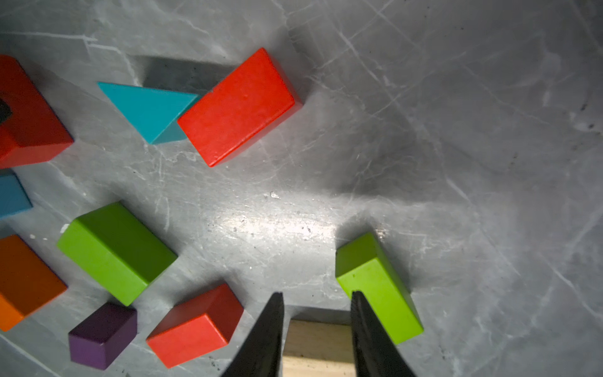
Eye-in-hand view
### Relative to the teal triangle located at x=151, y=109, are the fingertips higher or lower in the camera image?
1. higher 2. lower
2

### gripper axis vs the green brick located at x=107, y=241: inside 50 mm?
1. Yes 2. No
2

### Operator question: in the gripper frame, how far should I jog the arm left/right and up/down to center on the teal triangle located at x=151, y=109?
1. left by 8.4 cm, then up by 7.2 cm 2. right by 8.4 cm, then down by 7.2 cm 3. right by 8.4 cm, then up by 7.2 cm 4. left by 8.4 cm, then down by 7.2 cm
1

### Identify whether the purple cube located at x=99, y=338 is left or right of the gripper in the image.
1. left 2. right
1

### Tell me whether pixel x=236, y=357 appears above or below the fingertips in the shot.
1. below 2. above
1

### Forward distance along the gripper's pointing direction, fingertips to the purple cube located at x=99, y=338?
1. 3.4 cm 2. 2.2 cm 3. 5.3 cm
1

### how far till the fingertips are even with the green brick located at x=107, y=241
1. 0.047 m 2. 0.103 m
1

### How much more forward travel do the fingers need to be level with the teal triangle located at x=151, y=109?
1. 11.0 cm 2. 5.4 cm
2

